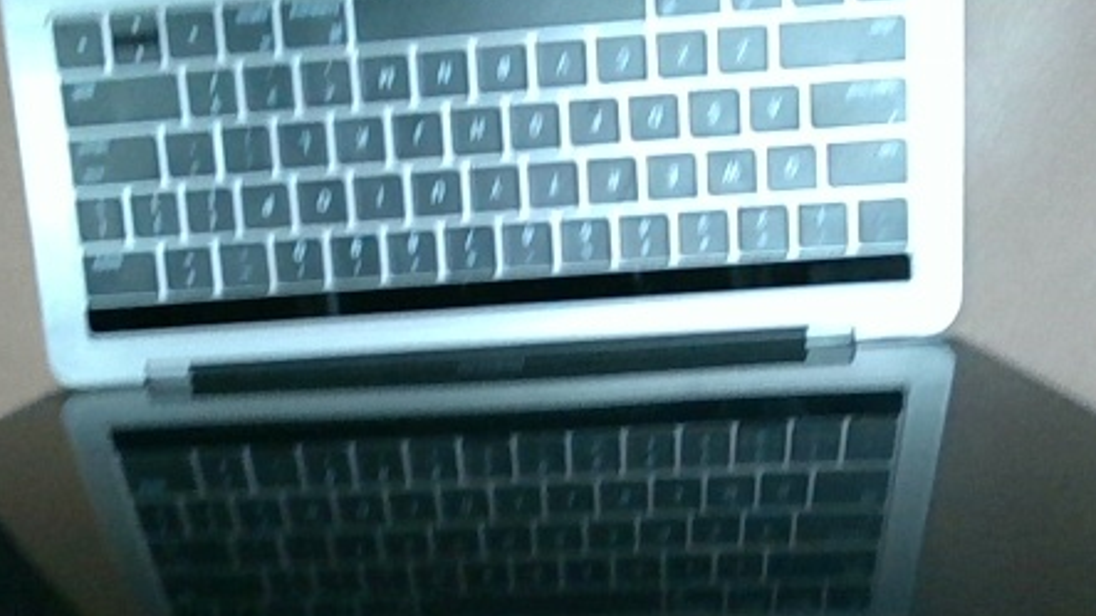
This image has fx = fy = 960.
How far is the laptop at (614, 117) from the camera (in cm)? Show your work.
Real size ≈ 30.1 cm
Edge pixels: (18, 117), (961, 117)
Size in the image = 961 - 18 = 943 px
Depth = focal length * real size / size in the image = 960 * 30.1 / 943 = 30.6 cm
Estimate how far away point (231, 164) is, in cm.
31.0
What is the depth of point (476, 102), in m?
0.303
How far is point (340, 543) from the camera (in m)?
0.195
